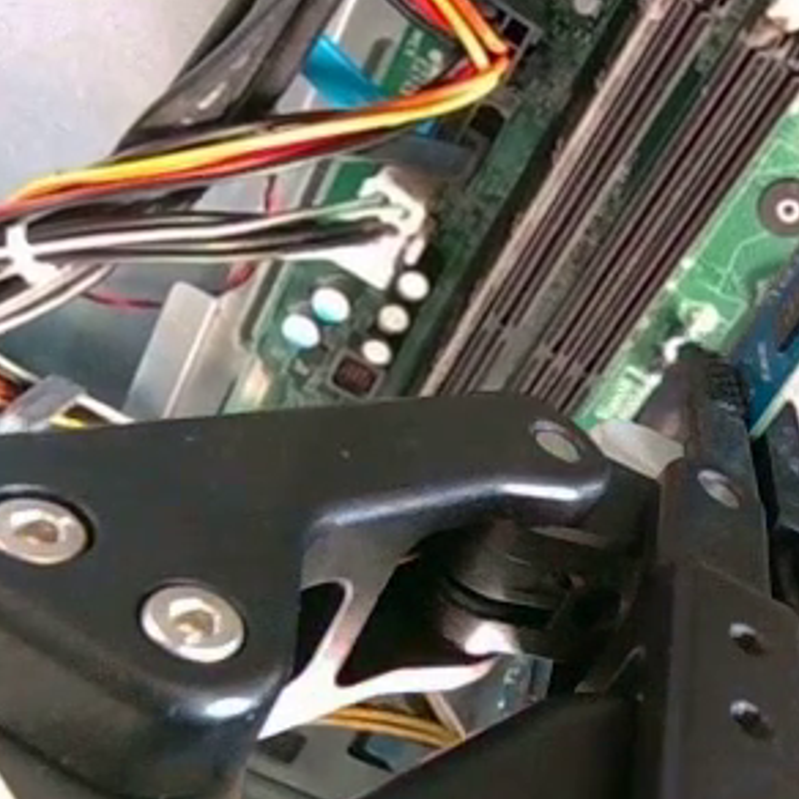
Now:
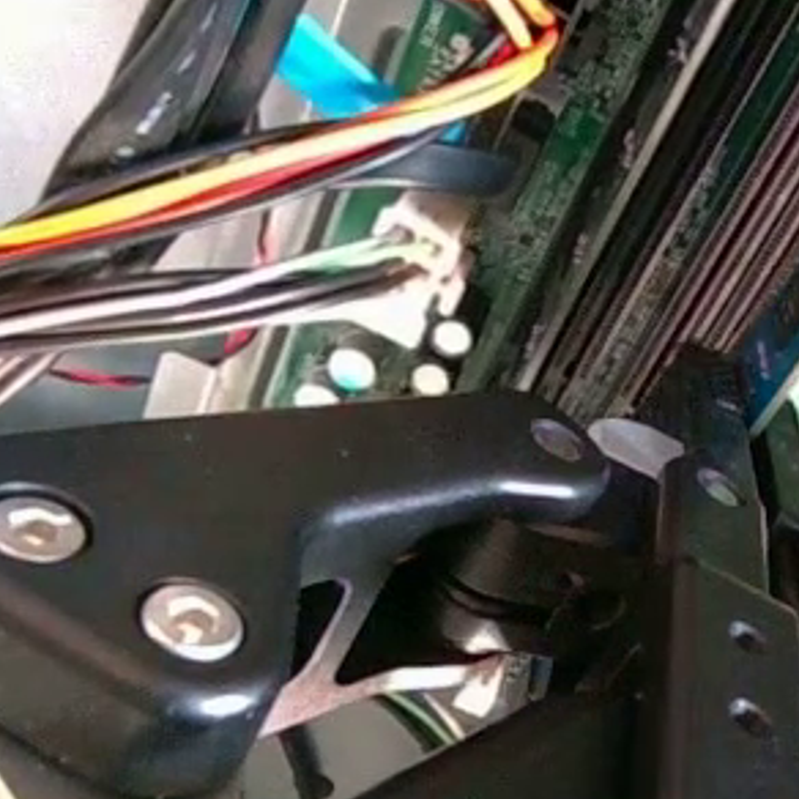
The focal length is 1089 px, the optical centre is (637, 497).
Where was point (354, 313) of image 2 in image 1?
[337, 256]
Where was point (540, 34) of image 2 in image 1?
[495, 59]
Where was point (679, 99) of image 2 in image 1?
[600, 115]
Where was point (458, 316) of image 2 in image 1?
[419, 267]
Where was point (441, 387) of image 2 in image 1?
[402, 328]
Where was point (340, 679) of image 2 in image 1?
on the gripper
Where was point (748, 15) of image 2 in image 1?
[654, 55]
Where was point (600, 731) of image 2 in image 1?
on the gripper
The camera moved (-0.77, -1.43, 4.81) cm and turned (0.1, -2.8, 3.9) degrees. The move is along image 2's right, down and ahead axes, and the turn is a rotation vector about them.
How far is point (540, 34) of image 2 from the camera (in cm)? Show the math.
Same point in image 1: (495, 59)
Lens distortion: small
With the camera's turn undone = (495, 59) rotated by (-0.1, 2.8, -3.9) degrees = (520, 73)
Parallax in y = 73 - 34 = 39 px
Pixels from centre = 73 - 497 = -424 px
Depth = (focal length · move down - pixels from centre · move ahead) / parallax = (1089 · (-1.43) - (-424) · 4.81) / 39 = (-1557.27 - (-2039.44)) / 39 = 482.17 / 39 = 12.4 cm
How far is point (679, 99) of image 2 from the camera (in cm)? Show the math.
Same point in image 1: (600, 115)
Lens distortion: small
With the camera's turn undone = (600, 115) rotated by (-0.1, 2.8, -3.9) degrees = (627, 119)
Parallax in x = 627 - 679 = -52 px
Pixels from centre = 627 - 637 = -10 px
Depth = (focal length · move right - pixels from centre · move ahead) / parallax = (1089 · (-0.77) - (-10) · 4.81) / (-52) = (-838.53 - (-48.1)) / (-52) = -790.43 / (-52) = 15.2 cm
